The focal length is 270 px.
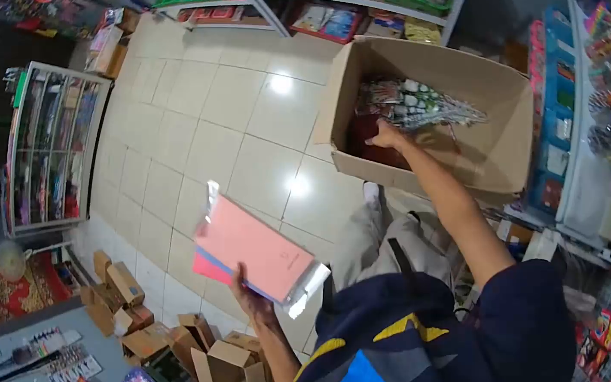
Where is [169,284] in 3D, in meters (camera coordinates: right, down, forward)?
(-1.018, 0.681, 1.691)

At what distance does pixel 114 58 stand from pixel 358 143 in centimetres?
250.1

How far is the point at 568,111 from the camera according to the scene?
526 millimetres

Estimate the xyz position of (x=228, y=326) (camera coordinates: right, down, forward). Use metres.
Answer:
(-0.544, 0.924, 1.604)

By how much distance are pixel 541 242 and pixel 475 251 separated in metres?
0.510

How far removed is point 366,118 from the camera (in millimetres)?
815

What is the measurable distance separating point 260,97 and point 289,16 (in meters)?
0.535

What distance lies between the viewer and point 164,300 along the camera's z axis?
174.0 centimetres

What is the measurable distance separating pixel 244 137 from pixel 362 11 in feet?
3.305

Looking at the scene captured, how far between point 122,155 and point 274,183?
4.953 feet

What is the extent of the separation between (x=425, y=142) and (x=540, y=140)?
0.423 meters

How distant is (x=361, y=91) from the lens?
2.619 feet

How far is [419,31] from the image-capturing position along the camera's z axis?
3.322 feet

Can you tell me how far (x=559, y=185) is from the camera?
21.45 inches

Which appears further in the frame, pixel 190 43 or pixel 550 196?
pixel 190 43

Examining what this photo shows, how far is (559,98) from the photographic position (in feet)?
1.681

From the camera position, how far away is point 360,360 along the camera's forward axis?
27.9 cm

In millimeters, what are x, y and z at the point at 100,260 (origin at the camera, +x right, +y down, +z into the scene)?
(-1984, 635, 1904)

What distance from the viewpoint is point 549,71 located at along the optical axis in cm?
53.6
